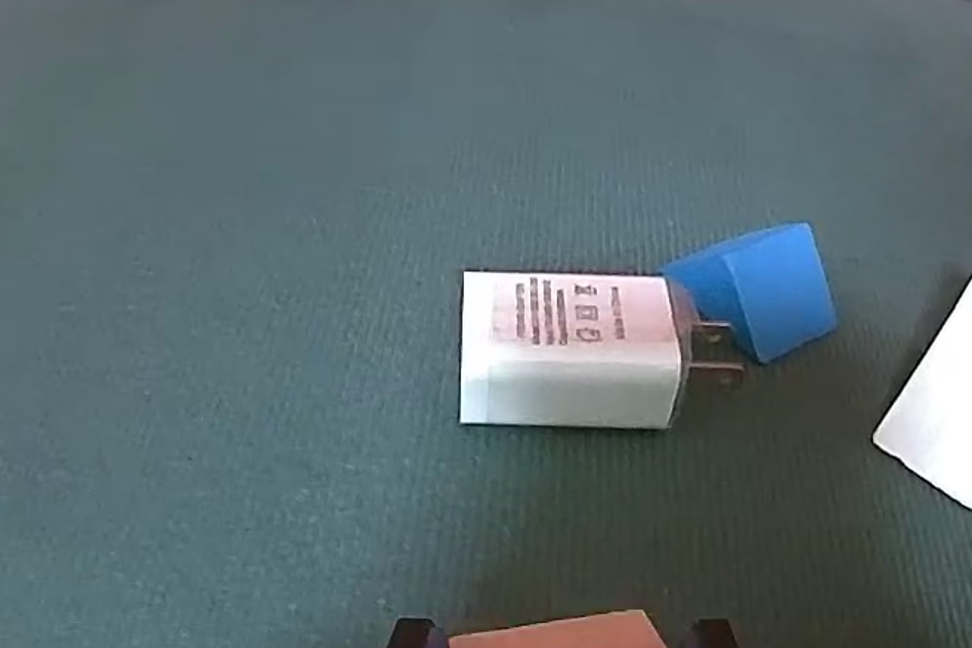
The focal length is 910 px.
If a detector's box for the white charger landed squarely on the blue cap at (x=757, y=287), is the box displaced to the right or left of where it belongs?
right
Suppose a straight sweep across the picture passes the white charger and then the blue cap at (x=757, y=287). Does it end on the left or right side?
right
